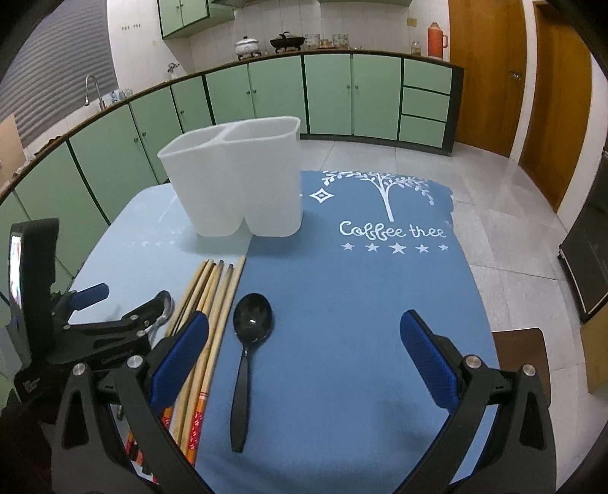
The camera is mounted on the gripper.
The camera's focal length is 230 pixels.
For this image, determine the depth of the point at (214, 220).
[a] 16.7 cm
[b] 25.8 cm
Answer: b
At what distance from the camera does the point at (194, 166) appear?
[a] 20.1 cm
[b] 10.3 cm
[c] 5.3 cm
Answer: a
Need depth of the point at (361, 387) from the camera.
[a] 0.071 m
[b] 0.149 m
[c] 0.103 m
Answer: b
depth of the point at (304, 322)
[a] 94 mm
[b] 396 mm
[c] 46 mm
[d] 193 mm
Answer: d
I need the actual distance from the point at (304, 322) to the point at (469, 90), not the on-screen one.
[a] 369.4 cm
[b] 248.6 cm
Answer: b
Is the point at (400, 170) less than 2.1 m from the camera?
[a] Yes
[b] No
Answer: a
